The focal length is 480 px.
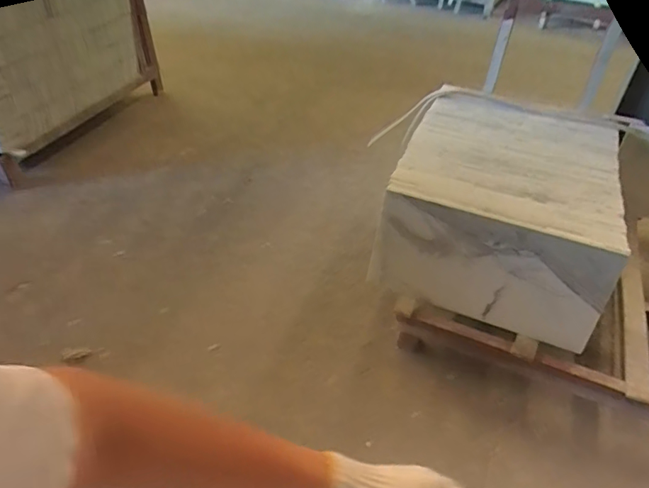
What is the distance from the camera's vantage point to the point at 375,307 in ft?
4.892

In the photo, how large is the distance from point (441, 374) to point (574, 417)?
1.206ft

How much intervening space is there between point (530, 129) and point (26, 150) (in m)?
1.819

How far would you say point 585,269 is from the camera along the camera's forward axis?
1.128 meters

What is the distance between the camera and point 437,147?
1.325m

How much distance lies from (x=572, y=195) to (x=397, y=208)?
459 mm

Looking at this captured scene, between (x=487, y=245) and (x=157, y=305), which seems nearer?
(x=487, y=245)

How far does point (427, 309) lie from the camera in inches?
53.20

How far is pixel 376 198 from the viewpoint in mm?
1848

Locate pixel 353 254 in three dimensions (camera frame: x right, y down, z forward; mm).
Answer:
(103, 39, 1678)

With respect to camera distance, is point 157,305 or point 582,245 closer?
point 582,245

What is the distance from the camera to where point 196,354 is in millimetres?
1392

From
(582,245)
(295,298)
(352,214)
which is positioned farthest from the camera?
(352,214)

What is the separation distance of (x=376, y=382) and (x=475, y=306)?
0.345m

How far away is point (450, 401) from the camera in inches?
51.05

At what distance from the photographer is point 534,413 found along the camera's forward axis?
1328 mm

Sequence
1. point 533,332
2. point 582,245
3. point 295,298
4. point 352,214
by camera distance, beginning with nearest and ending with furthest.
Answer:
1. point 582,245
2. point 533,332
3. point 295,298
4. point 352,214

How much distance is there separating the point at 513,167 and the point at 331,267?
26.03 inches

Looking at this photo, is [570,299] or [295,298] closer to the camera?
[570,299]

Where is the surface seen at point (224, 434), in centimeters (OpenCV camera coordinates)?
(-7.2, 13.8, 34.7)

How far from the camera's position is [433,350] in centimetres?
139.4

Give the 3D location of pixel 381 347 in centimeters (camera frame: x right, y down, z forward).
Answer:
(16.9, 30.7, 141.4)

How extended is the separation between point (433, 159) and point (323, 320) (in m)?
0.584
